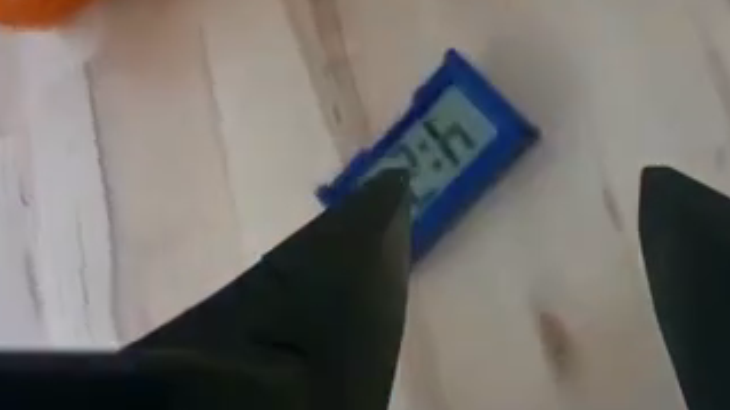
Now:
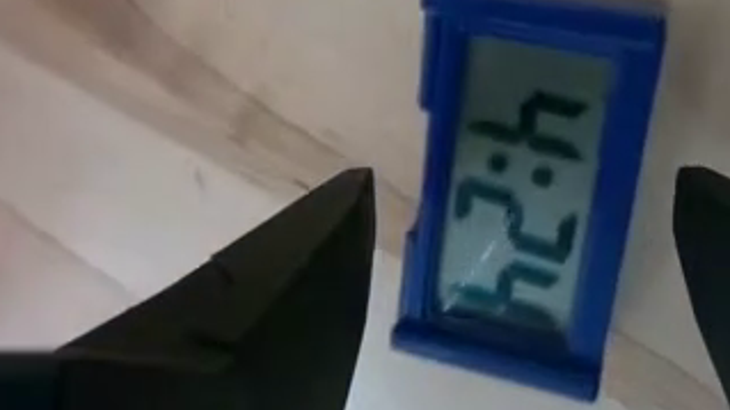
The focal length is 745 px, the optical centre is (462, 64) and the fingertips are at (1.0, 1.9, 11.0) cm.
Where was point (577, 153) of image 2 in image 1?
[457, 163]
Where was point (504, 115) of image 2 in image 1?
[440, 126]
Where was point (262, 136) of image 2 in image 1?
[337, 74]
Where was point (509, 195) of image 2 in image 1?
[417, 162]
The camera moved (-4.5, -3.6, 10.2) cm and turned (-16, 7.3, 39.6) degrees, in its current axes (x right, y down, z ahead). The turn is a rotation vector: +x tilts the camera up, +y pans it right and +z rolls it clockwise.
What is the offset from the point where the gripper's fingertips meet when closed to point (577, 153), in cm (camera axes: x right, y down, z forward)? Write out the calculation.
Same point in image 1: (457, 163)
Lens distortion: small
Corrected for the turn = (457, 163) rotated by (16, -7.3, -39.6) degrees = (363, -18)
Parallax in x = 363 − 577 = -214 px
Pixels from centre = 363 − 462 = -99 px
Depth = (focal length × move right − pixels from centre × move ahead) / parallax = (745 × (-4.5) − (-99) × 10.2) / (-214) = (-3352.5 − (-1009.8)) / (-214) = -2342.7 / (-214) = 10.9 cm
Right of the camera = (x − centre x) × depth / focal length = (577 − 462) × 10.9 / 745 = 1.7 cm
Down from the camera = (y − centre y) × depth / focal length = (153 − 64) × 10.9 / 745 = 1.3 cm
Offset = (right, down, depth) − fingertips = (1.7, 1.3, 10.9) − (1.0, 1.9, 11.0) = (0.7, -0.6, -0.1) cm
Between the fingers? yes
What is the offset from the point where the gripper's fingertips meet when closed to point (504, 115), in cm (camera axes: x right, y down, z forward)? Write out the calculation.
Same point in image 1: (440, 126)
Lens distortion: small
Corrected for the turn = (440, 126) rotated by (16, -7.3, -39.6) degrees = (325, -36)
Parallax in x = 325 − 504 = -179 px
Pixels from centre = 325 − 462 = -137 px
Depth = (focal length × move right − pixels from centre × move ahead) / parallax = (745 × (-4.5) − (-137) × 10.2) / (-179) = (-3352.5 − (-1397.4)) / (-179) = -1955.1 / (-179) = 10.9 cm
Right of the camera = (x − centre x) × depth / focal length = (504 − 462) × 10.9 / 745 = 0.6 cm
Down from the camera = (y − centre y) × depth / focal length = (115 − 64) × 10.9 / 745 = 0.7 cm
Offset = (right, down, depth) − fingertips = (0.6, 0.7, 10.9) − (1.0, 1.9, 11.0) = (-0.4, -1.2, -0.1) cm
Between the fingers? maybe
